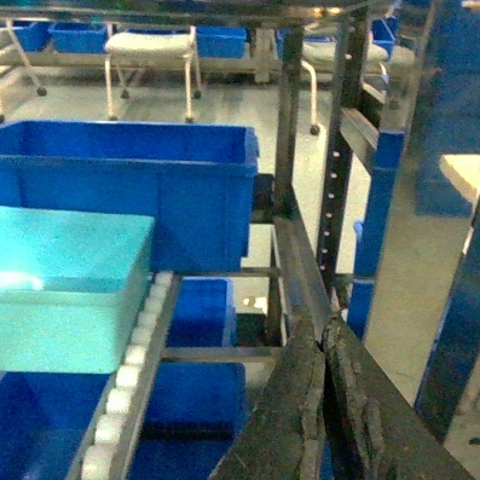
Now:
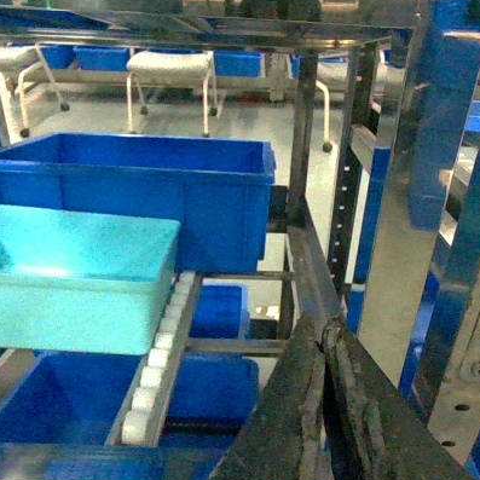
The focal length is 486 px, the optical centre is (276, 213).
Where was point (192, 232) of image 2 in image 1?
[169, 229]
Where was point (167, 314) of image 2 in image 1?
[140, 323]
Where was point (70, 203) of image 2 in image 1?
[30, 200]
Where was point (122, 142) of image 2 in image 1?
[94, 129]
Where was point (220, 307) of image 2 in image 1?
[204, 301]
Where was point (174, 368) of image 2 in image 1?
[148, 382]
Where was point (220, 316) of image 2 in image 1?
[204, 310]
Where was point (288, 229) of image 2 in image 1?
[274, 219]
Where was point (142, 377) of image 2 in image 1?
[108, 401]
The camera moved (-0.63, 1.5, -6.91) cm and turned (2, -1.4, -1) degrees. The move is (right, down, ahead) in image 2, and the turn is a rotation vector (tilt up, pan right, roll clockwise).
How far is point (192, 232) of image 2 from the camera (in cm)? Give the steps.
Same point in image 1: (169, 229)
Lens distortion: small
With the camera's turn undone = (169, 229) rotated by (-2, 1.4, 1) degrees = (181, 244)
Disparity in y = 244 − 232 = 12 px
Pixels from centre = 244 − 213 = 31 px
Depth = (focal length × move down − pixels from centre × move ahead) / disparity = (486 × 1.5 − 31 × (-6.91)) / 12 = (729 − (-214.21)) / 12 = 943.21 / 12 = 78.6 cm
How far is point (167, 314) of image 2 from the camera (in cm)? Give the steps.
Same point in image 1: (140, 323)
Lens distortion: small
With the camera's turn undone = (140, 323) rotated by (-2, 1.4, 1) degrees = (150, 338)
Disparity in y = 338 − 314 = 24 px
Pixels from centre = 338 − 213 = 125 px
Depth = (focal length × move down − pixels from centre × move ahead) / disparity = (486 × 1.5 − 125 × (-6.91)) / 24 = (729 − (-863.75)) / 24 = 1592.75 / 24 = 66.4 cm
